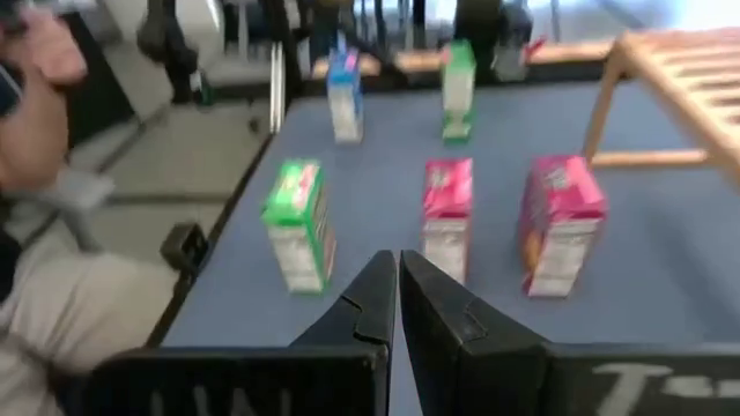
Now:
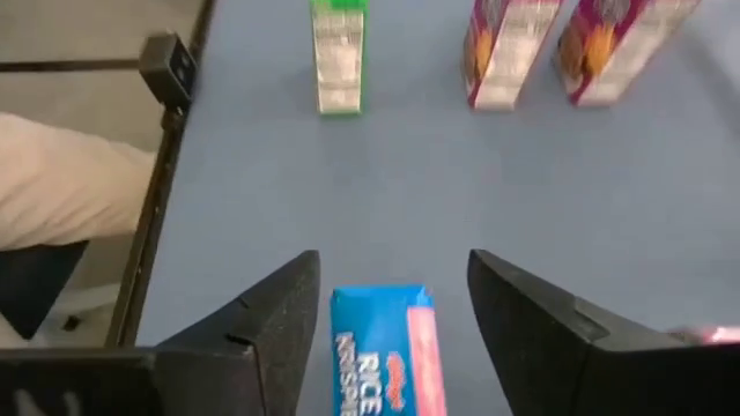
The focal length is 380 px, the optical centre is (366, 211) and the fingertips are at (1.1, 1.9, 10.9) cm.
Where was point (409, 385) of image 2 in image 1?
out of view
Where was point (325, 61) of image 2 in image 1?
[285, 257]
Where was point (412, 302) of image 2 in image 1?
out of view
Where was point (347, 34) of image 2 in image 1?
[296, 240]
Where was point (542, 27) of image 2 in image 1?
[460, 237]
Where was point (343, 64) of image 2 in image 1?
[300, 258]
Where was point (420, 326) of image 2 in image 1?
out of view
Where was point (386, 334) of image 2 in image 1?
out of view
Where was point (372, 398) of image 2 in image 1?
out of view
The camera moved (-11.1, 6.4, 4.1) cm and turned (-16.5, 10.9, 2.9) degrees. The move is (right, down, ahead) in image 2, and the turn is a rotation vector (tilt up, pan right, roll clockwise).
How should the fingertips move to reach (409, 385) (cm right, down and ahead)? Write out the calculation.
Match in image 1: out of view, so can't triangulate
Depth by eye ≈ 12.5 cm
Right of the camera = (x - centre x) · depth / focal length = (409 - 366) · 12.5 / 380 = 1.4 cm
Down from the camera = (y - centre y) · depth / focal length = (385 - 211) · 12.5 / 380 = 5.7 cm
Offset = (right, down, depth) - fingertips = (1.4, 5.7, 12.5) - (1.1, 1.9, 10.9) = (0.3, 3.8, 1.6) cm
If I closed now, would that point be between the fingertips? no
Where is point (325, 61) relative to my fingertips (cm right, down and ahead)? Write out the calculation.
Match in image 1: (285, 257)
Lens distortion: small
Corrected for the turn = (285, 257) rotated by (16.5, -10.9, -2.9) degrees = (204, 152)
Shift in x = 204 - 325 = -121 px
Pixels from centre = 204 - 366 = -162 px
Depth = (focal length · move right - pixels from centre · move ahead) / shift = (380 · (-11.1) - (-162) · 4.1) / (-121) = (-4218 - (-664.2)) / (-121) = -3553.8 / (-121) = 29.4 cm
Right of the camera = (x - centre x) · depth / focal length = (325 - 366) · 29.4 / 380 = -3.2 cm
Down from the camera = (y - centre y) · depth / focal length = (61 - 211) · 29.4 / 380 = -11.6 cm
Offset = (right, down, depth) - fingertips = (-3.2, -11.6, 29.4) - (1.1, 1.9, 10.9) = (-4.3, -13.5, 18.5) cm
If I closed now, would that point be between the fingertips? no
